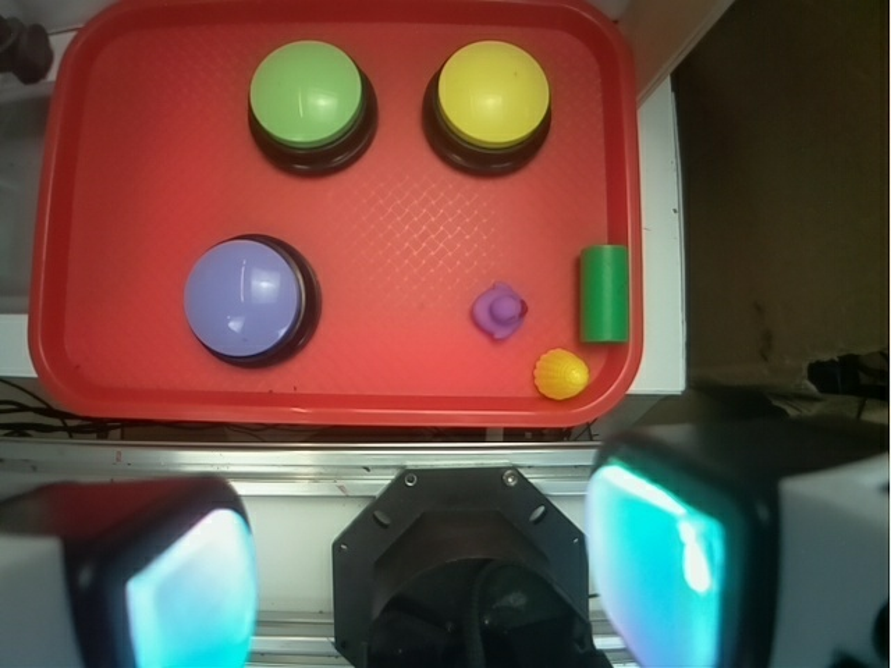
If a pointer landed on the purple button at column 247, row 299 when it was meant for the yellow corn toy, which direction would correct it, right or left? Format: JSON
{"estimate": "right"}
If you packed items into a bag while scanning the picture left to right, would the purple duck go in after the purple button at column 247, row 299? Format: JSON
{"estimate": "yes"}
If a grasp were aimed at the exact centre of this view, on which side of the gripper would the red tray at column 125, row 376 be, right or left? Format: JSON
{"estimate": "left"}
